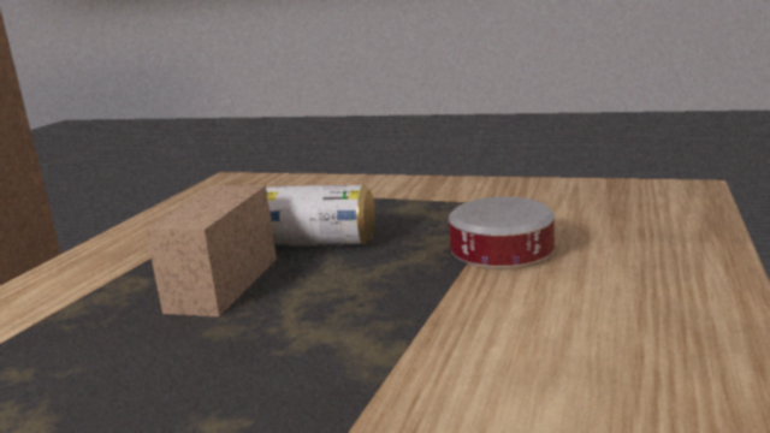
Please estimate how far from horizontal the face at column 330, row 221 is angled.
82°

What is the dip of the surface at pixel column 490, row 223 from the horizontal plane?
2°

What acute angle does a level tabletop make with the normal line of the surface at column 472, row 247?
0°

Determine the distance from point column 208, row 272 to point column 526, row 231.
23.6cm

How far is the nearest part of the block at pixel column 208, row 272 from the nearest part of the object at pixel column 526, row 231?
14.9cm

